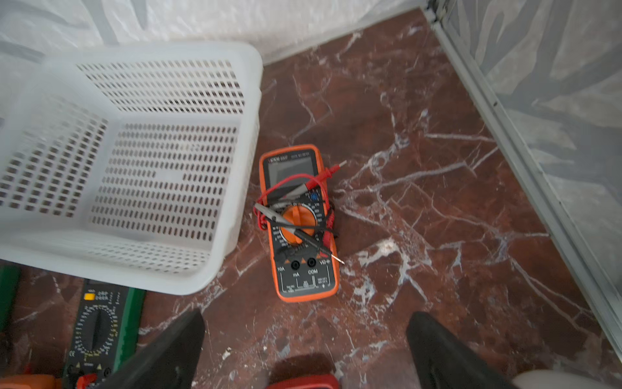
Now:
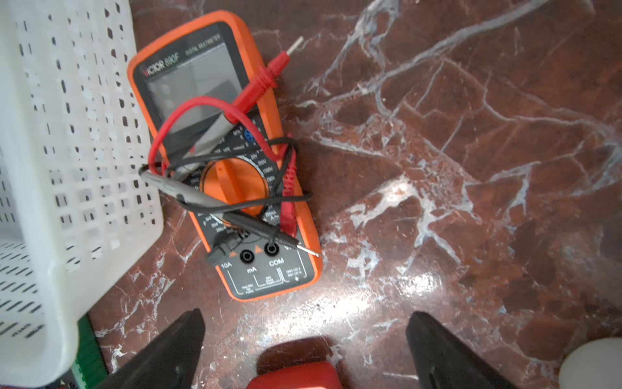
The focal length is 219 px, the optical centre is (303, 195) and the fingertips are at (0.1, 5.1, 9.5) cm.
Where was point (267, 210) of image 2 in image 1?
[316, 235]
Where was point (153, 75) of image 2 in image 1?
[272, 162]
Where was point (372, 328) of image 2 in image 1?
[368, 348]
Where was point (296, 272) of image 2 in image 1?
[324, 281]
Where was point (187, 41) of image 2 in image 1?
[293, 153]
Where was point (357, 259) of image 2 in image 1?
[360, 288]
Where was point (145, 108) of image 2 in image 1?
[263, 176]
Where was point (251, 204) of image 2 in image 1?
[309, 228]
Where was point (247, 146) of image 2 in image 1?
[312, 200]
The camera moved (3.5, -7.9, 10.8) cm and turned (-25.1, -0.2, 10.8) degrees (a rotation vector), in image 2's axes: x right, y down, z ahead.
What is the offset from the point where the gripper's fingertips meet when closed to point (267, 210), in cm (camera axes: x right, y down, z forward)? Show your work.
In image 1: (316, 235)
Lens distortion: small
Corrected for the turn = (316, 235) rotated by (25.1, 0.2, -10.8) degrees = (315, 135)
Disparity in y = 135 - 210 = -75 px
Pixels from centre = 135 - 195 = -60 px
Depth = (focal length * move down - pixels from centre * move ahead) / disparity = (219 * (-7.9) - (-60) * 10.8) / (-75) = (-1730.1 - (-648)) / (-75) = -1082.1 / (-75) = 14.4 cm
Right of the camera = (x - centre x) * depth / focal length = (267 - 303) * 14.4 / 219 = -2.4 cm
Down from the camera = (y - centre y) * depth / focal length = (210 - 195) * 14.4 / 219 = 1.0 cm
Offset = (right, down, depth) - fingertips = (-2.4, 1.0, 14.4) - (0.1, 5.1, 9.5) = (-2.5, -4.1, 4.9) cm
Between the fingers? no
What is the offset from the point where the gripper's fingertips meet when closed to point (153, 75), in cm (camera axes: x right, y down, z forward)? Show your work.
In image 1: (272, 162)
Lens distortion: small
Corrected for the turn = (272, 162) rotated by (25.1, 0.2, -10.8) degrees = (250, 58)
Disparity in x = 250 - 153 = 97 px
Pixels from centre = 250 - 303 = -53 px
Depth = (focal length * move right - pixels from centre * move ahead) / disparity = (219 * 3.5 - (-53) * 10.8) / 97 = (766.5 - (-572.4)) / 97 = 1338.9 / 97 = 13.8 cm
Right of the camera ~ -9.5 cm
Down from the camera ~ -7.1 cm
Offset = (right, down, depth) - fingertips = (-9.5, -7.1, 13.8) - (0.1, 5.1, 9.5) = (-9.6, -12.2, 4.3) cm
Between the fingers? no
